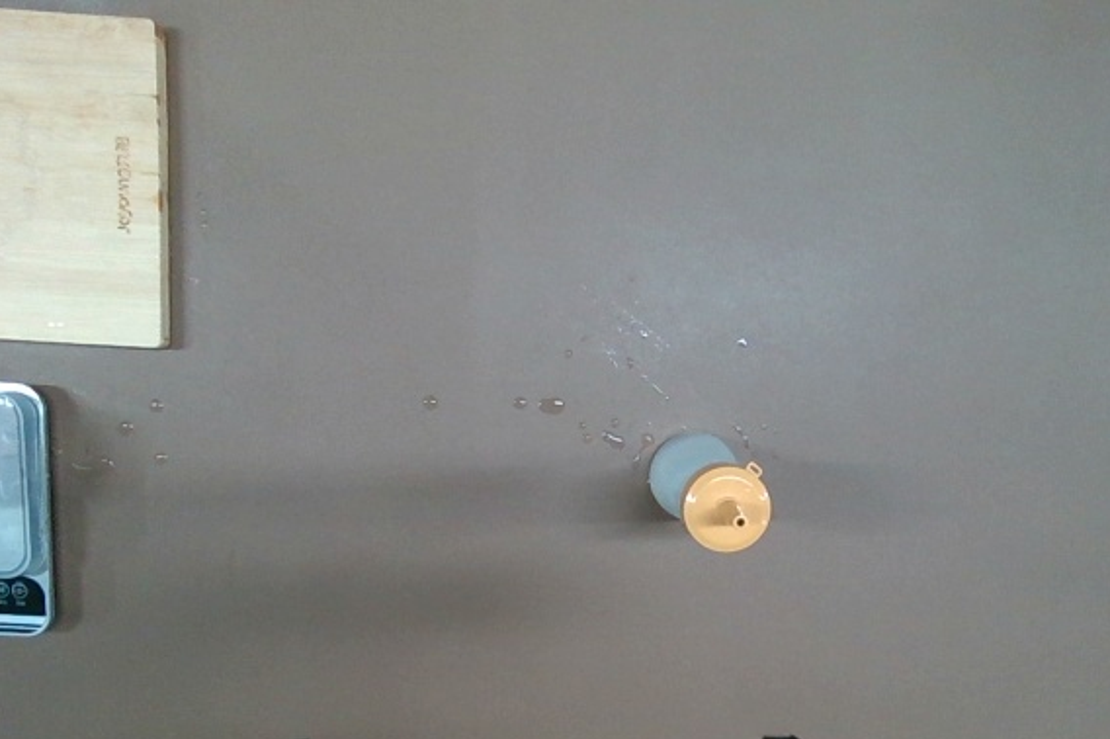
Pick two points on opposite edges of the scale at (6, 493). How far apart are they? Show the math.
Actual span ~ 20.2 cm
Opposite edges: (6, 384), (6, 634)
Span in the image = 634 - 384 = 250 px
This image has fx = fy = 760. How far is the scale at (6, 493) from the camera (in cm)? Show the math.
Distance from the camera = focal length * actual span / span in the image = 760 * 20.2 / 250 = 61.4 cm
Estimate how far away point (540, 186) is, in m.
0.586
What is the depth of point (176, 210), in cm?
58.6
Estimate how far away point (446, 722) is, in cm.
64.2
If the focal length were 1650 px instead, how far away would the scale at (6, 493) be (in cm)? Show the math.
Distance from the camera = focal length * actual span / span in the image = 1650 * 20.2 / 250 = 133.3 cm
